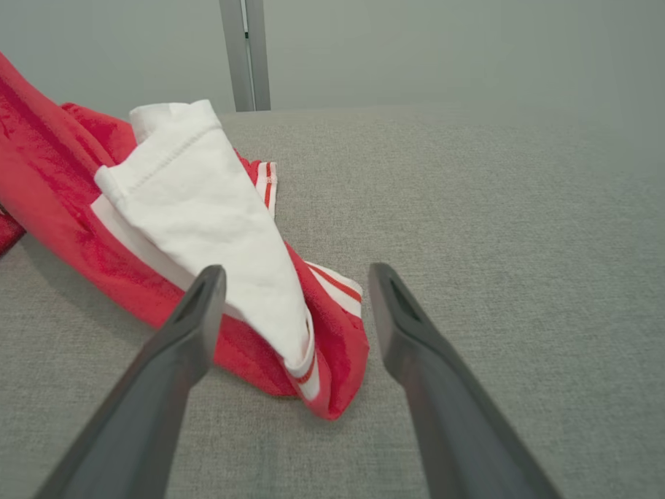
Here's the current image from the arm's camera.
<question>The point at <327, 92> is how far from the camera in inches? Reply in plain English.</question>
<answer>Along the camera's viewing axis, the point at <327, 92> is 24.1 inches out.</answer>
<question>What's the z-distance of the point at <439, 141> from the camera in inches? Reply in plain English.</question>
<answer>The point at <439, 141> is at a depth of 13.7 inches.</answer>
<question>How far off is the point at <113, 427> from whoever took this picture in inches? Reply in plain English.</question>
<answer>From the lens, the point at <113, 427> is about 2.2 inches away.</answer>
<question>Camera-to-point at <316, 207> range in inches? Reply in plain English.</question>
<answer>The scene depth at the point at <316, 207> is 10.2 inches.</answer>
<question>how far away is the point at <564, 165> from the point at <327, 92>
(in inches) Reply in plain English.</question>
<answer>Measured point to point, the point at <327, 92> and the point at <564, 165> are 15.9 inches apart.</answer>
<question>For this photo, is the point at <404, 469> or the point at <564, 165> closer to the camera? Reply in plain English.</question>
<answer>Between the point at <404, 469> and the point at <564, 165>, the one that comes first in depth is the point at <404, 469>.</answer>
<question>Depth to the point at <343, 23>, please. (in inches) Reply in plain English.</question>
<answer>The camera sees the point at <343, 23> at a depth of 21.5 inches.</answer>
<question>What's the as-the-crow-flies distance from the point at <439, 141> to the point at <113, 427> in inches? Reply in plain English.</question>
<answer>The real-world distance between the point at <439, 141> and the point at <113, 427> is approximately 13.6 inches.</answer>
